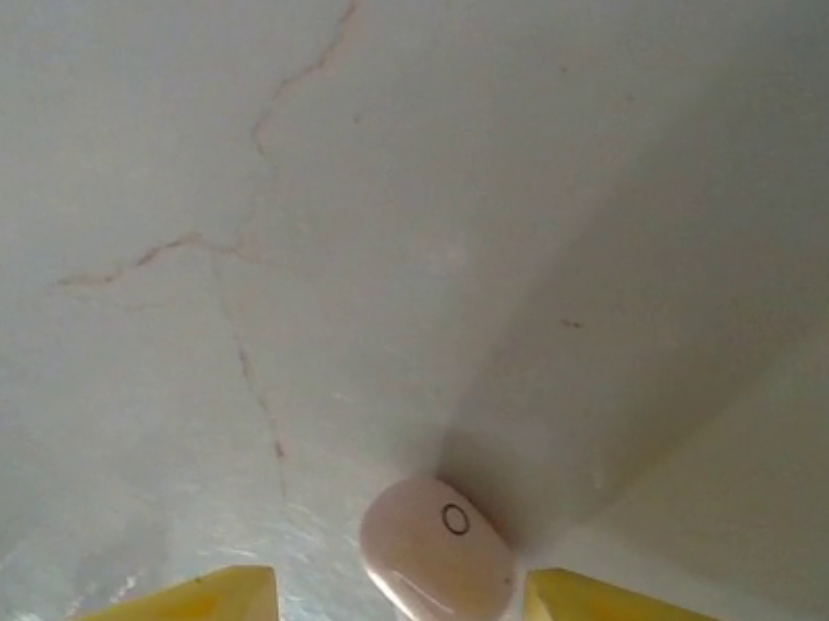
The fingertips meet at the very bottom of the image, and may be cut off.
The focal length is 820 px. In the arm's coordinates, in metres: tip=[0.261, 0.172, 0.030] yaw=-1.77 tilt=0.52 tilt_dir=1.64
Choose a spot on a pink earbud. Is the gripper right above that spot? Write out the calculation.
Pink earbud: pixel (431, 551)
Where the gripper would land: (433, 554)
Error right in the image: about 0.000 m
Error up in the image: about 0.000 m
Image right, in the arm's axes = (cos(yaw), sin(yaw)) = (cos(-1.77), sin(-1.77)) = (-0.198, -0.980)
Image up, in the arm's axes = (-sin(yaw), cos(yaw)) = (0.980, -0.198)
Move = error right * image right + error up * image up = 0.000 * (-0.198, -0.980) + 0.000 * (0.980, -0.198) = (0.000, 0.000) m
New position = tip + move = (0.261, 0.172) + (0.000, 0.000) = (0.261, 0.172) m
Length of the move = sqrt(0.000^2 + 0.000^2) = 0.000 m
Lined up (within 0.02 m)? 0.000 < 0.02, so yes
